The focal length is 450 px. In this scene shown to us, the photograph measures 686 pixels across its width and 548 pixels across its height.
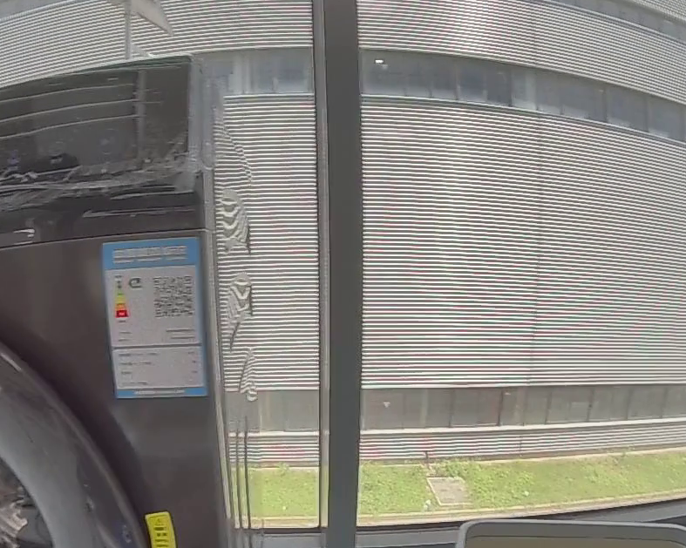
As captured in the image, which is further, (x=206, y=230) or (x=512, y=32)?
(x=512, y=32)

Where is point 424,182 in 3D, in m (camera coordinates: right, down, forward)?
(0.160, -0.182, 0.913)

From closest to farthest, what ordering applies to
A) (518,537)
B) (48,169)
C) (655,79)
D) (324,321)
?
(48,169), (518,537), (324,321), (655,79)

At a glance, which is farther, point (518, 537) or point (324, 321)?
point (324, 321)

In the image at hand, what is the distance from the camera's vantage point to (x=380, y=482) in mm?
972

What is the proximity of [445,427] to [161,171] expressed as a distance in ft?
2.905

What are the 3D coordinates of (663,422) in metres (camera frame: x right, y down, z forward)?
(0.882, 0.347, 1.058)

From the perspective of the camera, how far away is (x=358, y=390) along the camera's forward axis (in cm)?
83.0

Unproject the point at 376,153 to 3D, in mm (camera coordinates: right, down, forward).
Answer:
(66, -233, 899)

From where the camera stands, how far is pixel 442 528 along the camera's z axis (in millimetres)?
989

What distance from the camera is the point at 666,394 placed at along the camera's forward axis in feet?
3.455

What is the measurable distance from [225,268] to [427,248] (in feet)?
2.117

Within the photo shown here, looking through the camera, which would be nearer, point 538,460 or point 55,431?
point 55,431

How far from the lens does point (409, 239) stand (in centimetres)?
92.1

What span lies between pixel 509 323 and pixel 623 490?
0.636 meters

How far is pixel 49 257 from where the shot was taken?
0.276 m

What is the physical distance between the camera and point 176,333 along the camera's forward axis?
290 millimetres

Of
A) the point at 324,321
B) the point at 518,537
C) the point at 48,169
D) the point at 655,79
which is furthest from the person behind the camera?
the point at 655,79

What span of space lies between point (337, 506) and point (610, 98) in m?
1.078

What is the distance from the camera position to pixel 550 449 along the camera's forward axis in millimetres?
1020

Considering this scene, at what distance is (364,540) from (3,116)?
102.4 cm

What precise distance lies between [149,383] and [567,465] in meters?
1.105

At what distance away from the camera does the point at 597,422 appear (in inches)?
40.48
